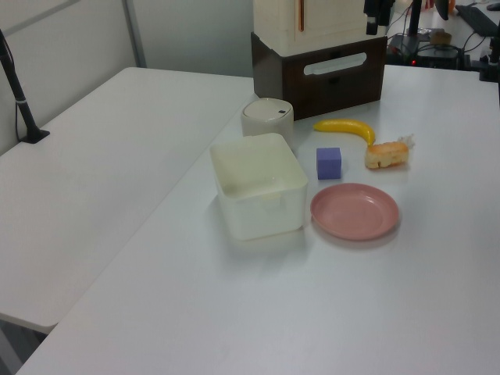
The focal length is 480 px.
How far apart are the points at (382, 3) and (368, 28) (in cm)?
5.3
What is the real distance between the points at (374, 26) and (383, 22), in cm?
9.4
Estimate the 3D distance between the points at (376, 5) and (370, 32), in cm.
6.0
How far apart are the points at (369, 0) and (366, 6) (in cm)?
1.2
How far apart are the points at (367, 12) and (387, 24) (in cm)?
12.7
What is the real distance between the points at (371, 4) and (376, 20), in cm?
3.4
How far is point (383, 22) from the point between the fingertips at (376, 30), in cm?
4.5
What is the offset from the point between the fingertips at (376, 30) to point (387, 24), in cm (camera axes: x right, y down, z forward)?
2.9, -2.1, 2.7
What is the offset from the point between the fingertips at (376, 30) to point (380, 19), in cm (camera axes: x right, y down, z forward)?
1.6, -3.3, 2.8
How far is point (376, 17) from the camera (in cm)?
96.6
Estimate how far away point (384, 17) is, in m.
1.046
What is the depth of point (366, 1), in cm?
93.8
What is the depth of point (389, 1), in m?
1.016
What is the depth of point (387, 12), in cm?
103.8
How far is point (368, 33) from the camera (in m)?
0.982
